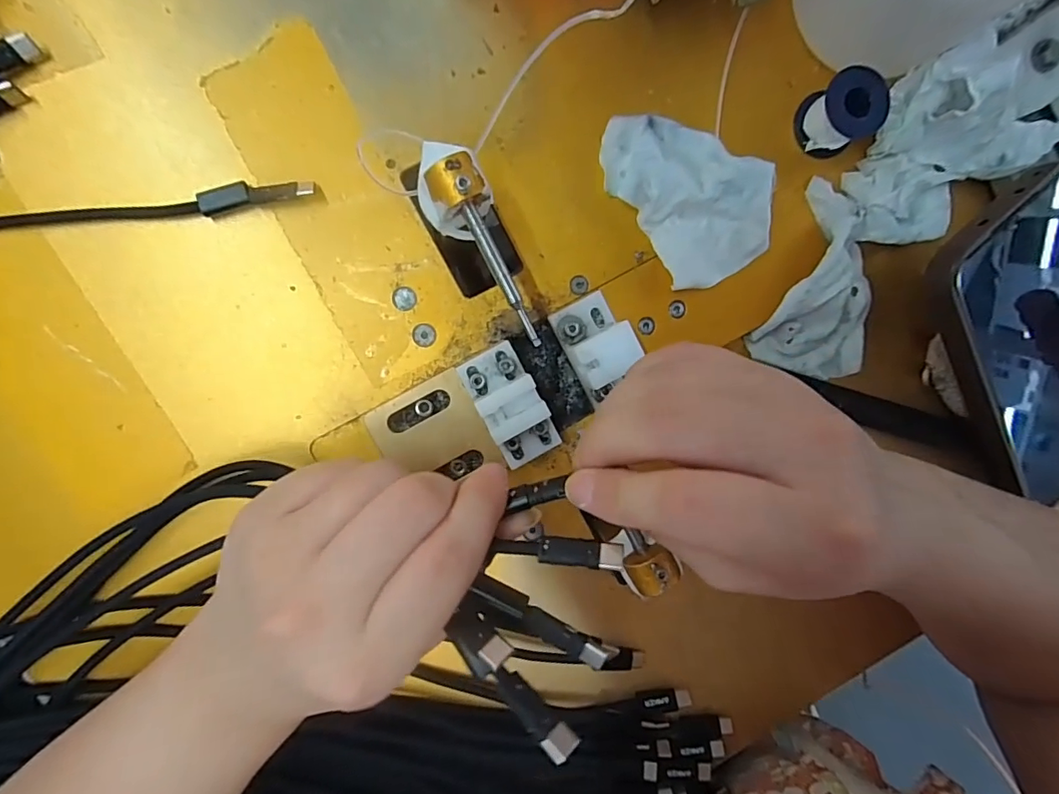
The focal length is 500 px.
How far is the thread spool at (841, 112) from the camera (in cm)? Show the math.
Edge pixels: (799, 147), (885, 79)
Physical size ≈ 4.9 cm
Apparent size = sqrt((885 - 799)^2 + (147 - 79)^2) = 110 px
Depth = focal length * physical size / apparent size = 500 * 4.9 / 110 = 22.3 cm
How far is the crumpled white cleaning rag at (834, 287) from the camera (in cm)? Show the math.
Edge pixels: (842, 192), (771, 365)
Physical size ≈ 8.7 cm
Apparent size = sqrt((842 - 771)^2 + (365 - 192)^2) = 187 px
Depth = focal length * physical size / apparent size = 500 * 8.7 / 187 = 23.3 cm
